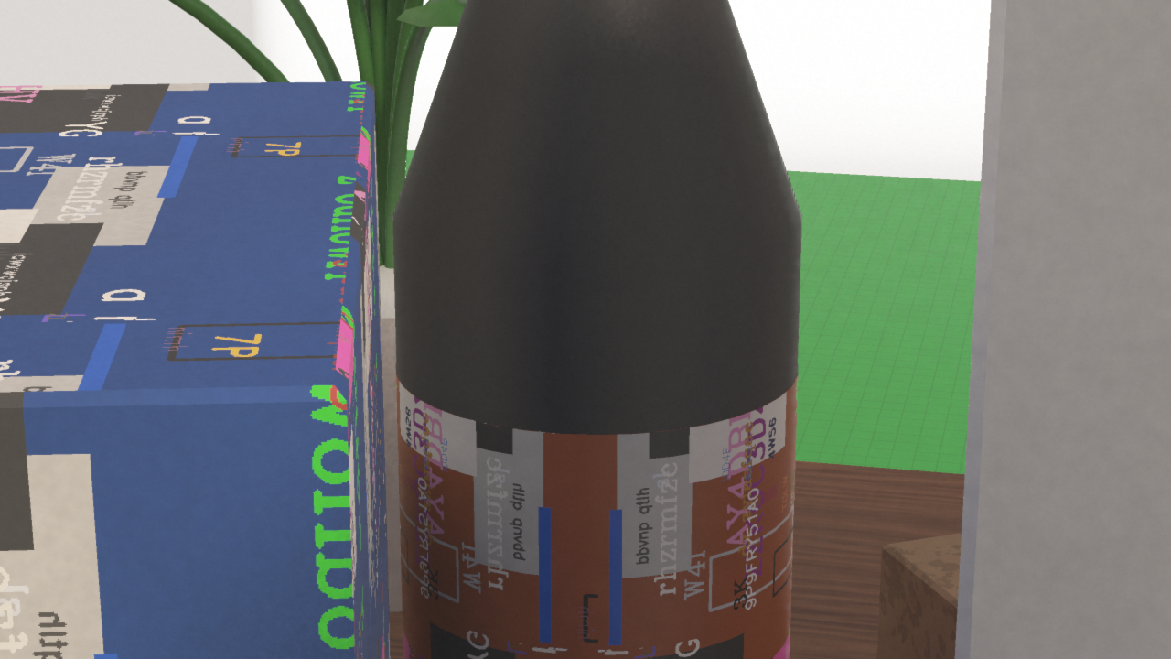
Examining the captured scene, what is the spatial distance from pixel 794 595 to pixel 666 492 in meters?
0.226

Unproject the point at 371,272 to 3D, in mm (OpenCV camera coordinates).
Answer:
(-19, -5, 213)

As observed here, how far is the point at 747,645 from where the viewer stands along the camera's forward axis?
345mm

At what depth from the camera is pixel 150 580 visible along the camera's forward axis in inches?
5.99

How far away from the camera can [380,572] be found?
0.725ft

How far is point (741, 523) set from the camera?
338 millimetres

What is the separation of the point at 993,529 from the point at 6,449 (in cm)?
10.7

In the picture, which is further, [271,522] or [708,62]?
[708,62]

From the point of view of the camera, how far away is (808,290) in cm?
396.4

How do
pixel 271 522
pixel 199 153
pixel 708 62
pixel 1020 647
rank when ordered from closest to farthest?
pixel 271 522, pixel 199 153, pixel 1020 647, pixel 708 62

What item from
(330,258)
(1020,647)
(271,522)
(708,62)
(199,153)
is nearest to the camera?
(271,522)

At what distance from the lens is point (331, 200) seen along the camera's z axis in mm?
192

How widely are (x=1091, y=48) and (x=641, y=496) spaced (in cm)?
13.3

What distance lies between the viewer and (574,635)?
334mm

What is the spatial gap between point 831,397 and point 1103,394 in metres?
3.258

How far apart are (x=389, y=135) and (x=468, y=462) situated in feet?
0.681

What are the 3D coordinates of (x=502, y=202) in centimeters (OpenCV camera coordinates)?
(-1.1, -1.7, 32.1)

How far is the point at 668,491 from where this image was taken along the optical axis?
1.079ft

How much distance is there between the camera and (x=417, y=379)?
33.8 centimetres

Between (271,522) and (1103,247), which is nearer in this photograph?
(271,522)

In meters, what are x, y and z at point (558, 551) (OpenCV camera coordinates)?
(-0.004, 0.031, 0.330)

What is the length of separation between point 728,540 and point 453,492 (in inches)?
1.57
